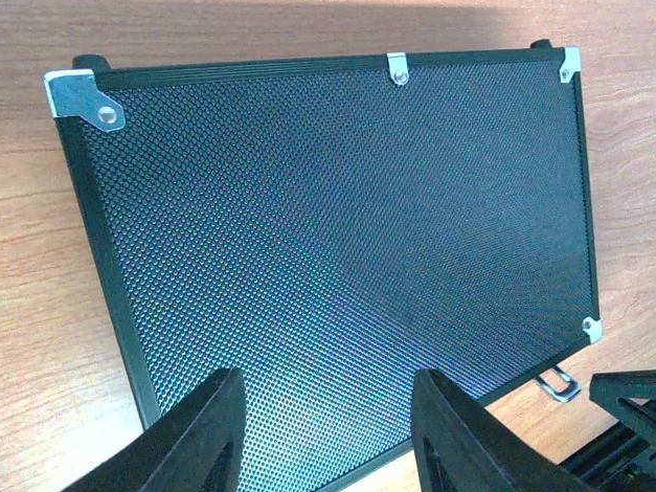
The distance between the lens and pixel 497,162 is 23.6 cm.
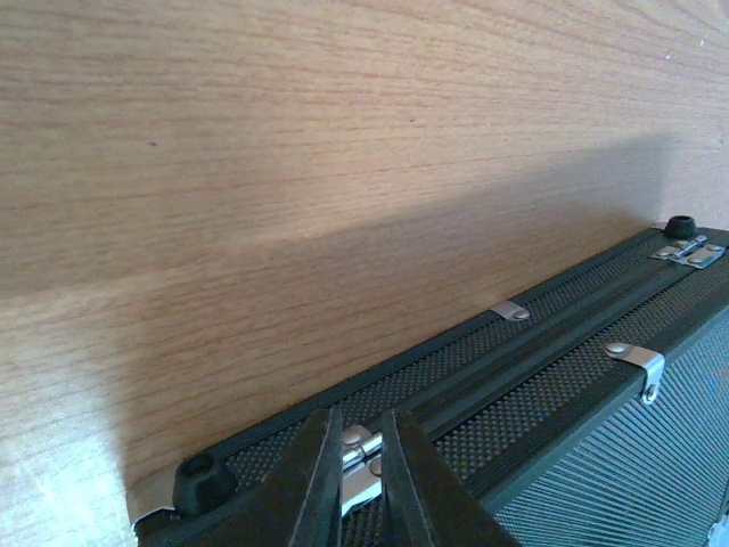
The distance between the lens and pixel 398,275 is 15.1 cm.
